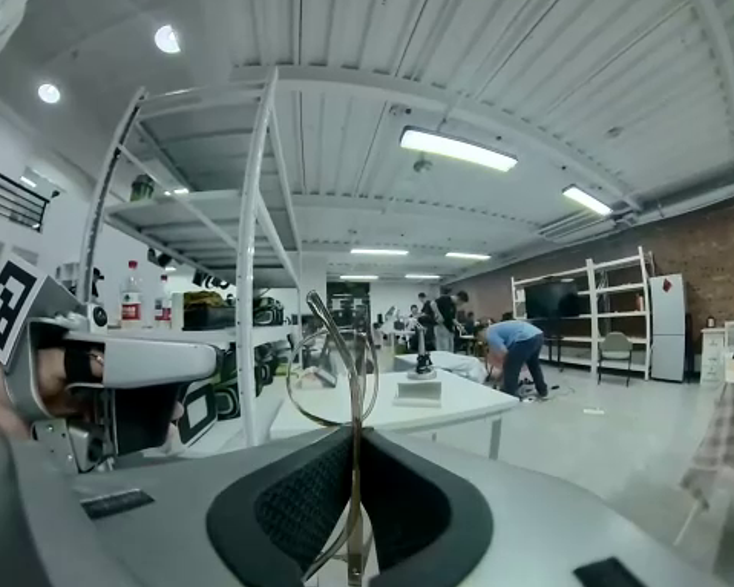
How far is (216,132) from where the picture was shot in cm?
79.5

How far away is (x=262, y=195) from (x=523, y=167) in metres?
3.03

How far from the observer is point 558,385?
2704 millimetres

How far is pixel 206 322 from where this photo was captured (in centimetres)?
98.8

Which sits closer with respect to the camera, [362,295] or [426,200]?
[426,200]

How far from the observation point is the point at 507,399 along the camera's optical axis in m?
0.68

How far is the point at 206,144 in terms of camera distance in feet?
2.78

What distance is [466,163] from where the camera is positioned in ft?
8.30

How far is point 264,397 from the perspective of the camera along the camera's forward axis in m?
1.10

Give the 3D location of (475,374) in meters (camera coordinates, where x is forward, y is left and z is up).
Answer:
(1.977, -1.029, -0.752)

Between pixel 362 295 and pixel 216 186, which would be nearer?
pixel 216 186

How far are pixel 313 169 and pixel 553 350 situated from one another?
536.7 cm

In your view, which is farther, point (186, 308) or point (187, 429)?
point (186, 308)

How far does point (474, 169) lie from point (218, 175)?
2820 millimetres

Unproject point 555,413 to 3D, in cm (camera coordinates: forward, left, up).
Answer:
(195.7, -211.6, -129.1)

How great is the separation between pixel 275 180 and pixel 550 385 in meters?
4.17

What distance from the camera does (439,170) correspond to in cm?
272.0

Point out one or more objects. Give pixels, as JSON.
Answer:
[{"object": "glasses", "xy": [333, 380]}]
